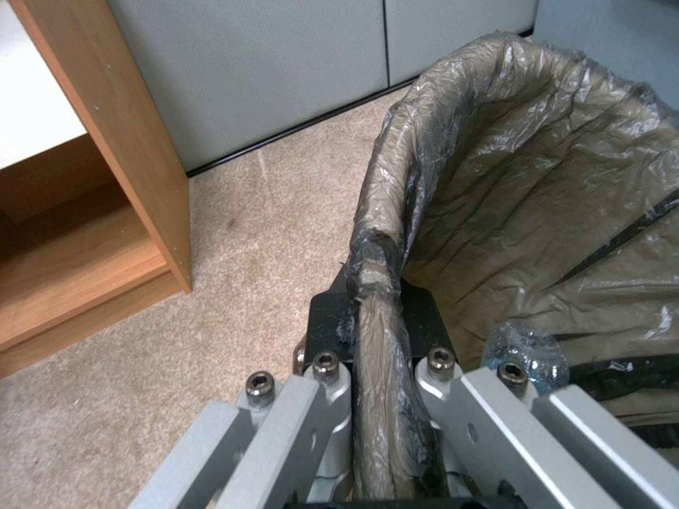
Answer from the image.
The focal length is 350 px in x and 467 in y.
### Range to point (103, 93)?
Roughly 49.4 centimetres

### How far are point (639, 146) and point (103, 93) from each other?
Roughly 60.0 centimetres

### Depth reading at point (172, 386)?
Roughly 54.1 centimetres

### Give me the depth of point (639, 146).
Roughly 16.4 centimetres

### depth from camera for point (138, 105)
Roughly 60.7 centimetres

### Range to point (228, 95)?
Roughly 73.3 centimetres

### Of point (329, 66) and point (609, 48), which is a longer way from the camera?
Point (329, 66)

